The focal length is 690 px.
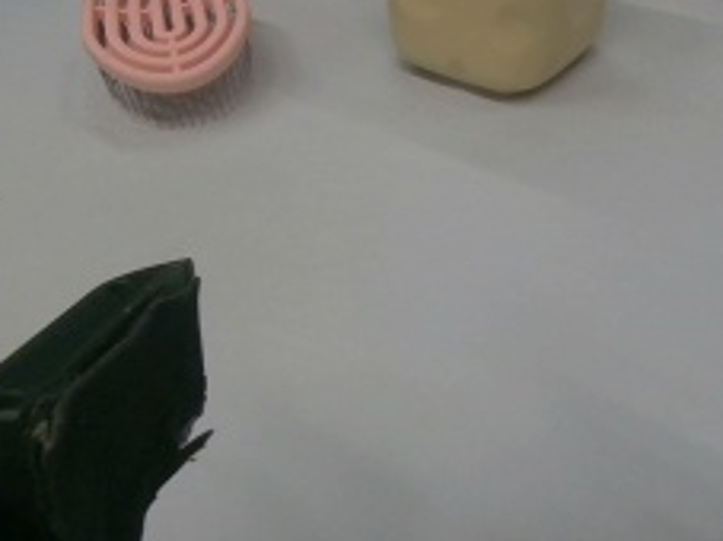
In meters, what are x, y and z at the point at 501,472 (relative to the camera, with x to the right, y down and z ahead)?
(0.035, 0.050, 0.171)

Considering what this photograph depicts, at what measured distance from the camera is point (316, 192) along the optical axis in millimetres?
264

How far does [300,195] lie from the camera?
26.4cm

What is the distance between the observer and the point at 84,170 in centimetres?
29.2

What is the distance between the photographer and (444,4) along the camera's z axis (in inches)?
11.14

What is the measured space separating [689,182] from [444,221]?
0.093m

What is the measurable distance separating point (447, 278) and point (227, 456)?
0.087 m

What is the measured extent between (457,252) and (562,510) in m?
0.095

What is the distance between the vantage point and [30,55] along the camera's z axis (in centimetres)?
37.8

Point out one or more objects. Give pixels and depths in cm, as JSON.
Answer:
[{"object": "hairbrush", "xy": [167, 23], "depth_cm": 32.3}]

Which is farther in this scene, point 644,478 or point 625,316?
point 625,316

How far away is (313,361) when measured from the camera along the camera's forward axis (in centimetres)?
20.5

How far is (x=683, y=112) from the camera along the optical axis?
279 mm

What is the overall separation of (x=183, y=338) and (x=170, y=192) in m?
0.201

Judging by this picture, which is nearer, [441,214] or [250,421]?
[250,421]

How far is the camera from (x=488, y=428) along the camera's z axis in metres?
0.181

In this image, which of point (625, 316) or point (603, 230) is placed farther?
point (603, 230)

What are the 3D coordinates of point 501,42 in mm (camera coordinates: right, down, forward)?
(58, -93, 278)
